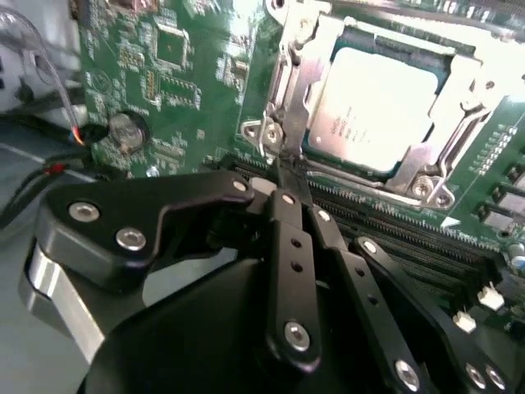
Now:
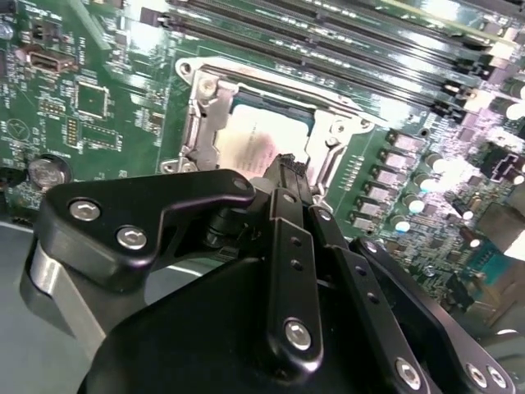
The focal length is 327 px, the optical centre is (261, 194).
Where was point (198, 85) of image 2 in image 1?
[292, 25]
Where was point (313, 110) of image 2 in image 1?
[450, 57]
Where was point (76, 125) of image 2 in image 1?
[155, 76]
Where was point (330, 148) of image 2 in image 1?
[466, 113]
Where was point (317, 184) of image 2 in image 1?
[439, 162]
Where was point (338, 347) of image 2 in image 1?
on the gripper
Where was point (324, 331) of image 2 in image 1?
on the gripper
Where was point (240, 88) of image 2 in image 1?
[347, 27]
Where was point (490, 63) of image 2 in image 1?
out of view
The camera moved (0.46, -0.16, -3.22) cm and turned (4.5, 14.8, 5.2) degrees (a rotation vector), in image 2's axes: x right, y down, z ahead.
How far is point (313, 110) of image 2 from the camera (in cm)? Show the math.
Same point in image 1: (450, 57)
Lens distortion: small
Corrected for the turn = (450, 57) rotated by (-4.5, -14.8, -5.2) degrees = (337, 87)
Shift in x = 337 - 313 = 24 px
Pixels from centre = 337 - 261 = 76 px
Depth = (focal length * move right - pixels from centre * move ahead) / shift = (327 * 0.46 - 76 * (-3.22)) / 24 = (150.42 - (-244.72)) / 24 = 395.14 / 24 = 16.5 cm
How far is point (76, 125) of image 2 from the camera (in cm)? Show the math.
Same point in image 1: (155, 76)
Lens distortion: small
Corrected for the turn = (155, 76) rotated by (-4.5, -14.8, -5.2) degrees = (44, 106)
Shift in x = 44 - 76 = -32 px
Pixels from centre = 44 - 261 = -217 px
Depth = (focal length * move right - pixels from centre * move ahead) / shift = (327 * 0.46 - (-217) * (-3.22)) / (-32) = (150.42 - 698.74) / (-32) = -548.32 / (-32) = 17.1 cm
